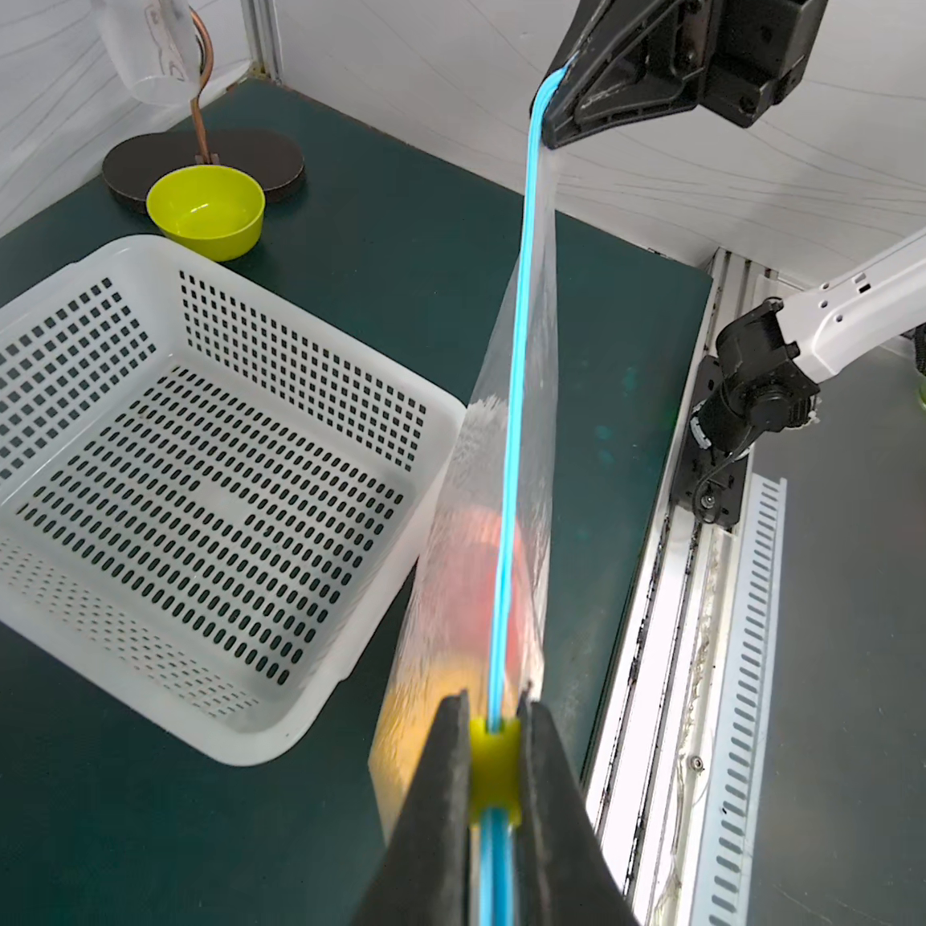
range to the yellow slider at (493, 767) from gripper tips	1.1 centimeters.
